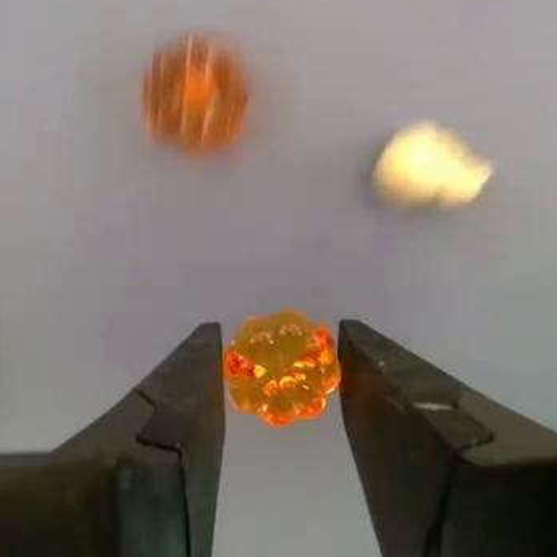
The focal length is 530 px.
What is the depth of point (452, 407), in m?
0.069
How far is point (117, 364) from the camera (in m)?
0.127
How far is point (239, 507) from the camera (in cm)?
13.5
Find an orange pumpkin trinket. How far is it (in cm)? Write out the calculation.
Location: (281, 367)
Opposite edges: (270, 313), (293, 422)
Span in pixels = sqrt((293 - 270)^2 + (422 - 313)^2) = 111 px
Physical span: about 2.2 cm
Distance = focal length * physical span / span in pixels = 530 * 2.2 / 111 = 10.5 cm
